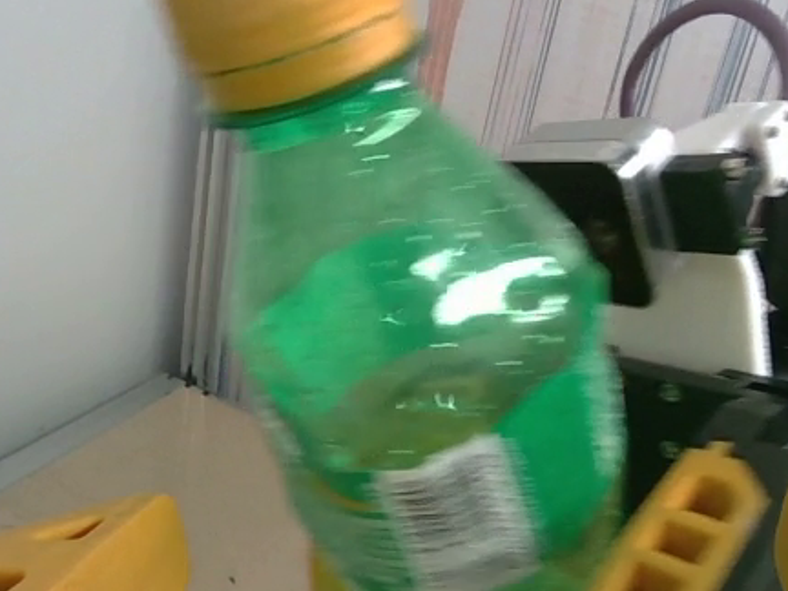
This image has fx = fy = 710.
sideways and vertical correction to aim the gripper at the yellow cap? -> 0.9 in to the left, 2.4 in up.
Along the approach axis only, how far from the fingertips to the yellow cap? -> 0.7 in.
